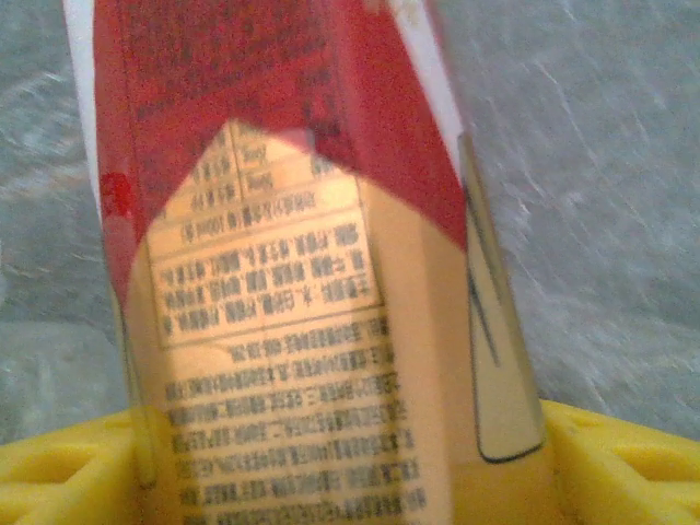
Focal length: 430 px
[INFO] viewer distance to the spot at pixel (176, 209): 6.1 centimeters
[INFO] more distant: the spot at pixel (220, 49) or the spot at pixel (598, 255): The spot at pixel (598, 255)
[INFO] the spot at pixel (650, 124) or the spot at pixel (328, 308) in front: The spot at pixel (328, 308)
